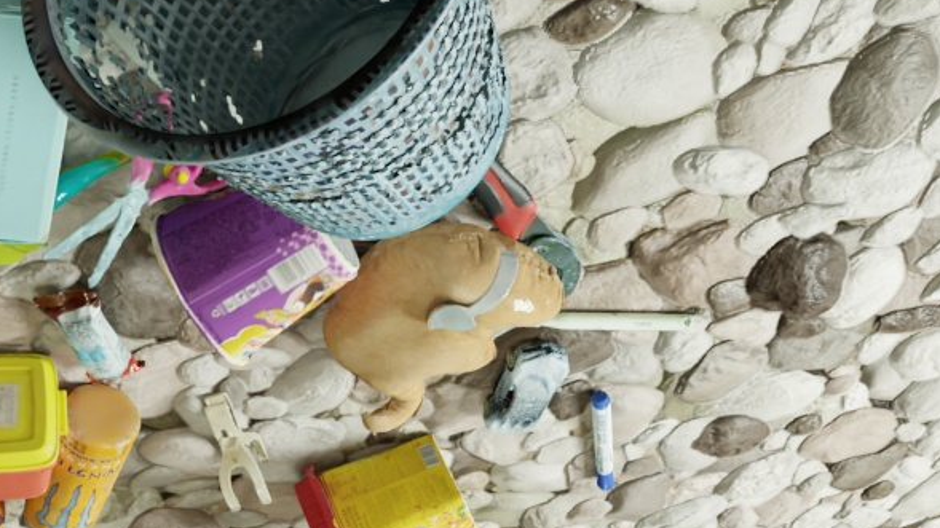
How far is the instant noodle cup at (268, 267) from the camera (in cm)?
92.7
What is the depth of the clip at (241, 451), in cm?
115.7
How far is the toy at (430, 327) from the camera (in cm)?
103.3
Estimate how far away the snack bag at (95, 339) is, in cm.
101.9
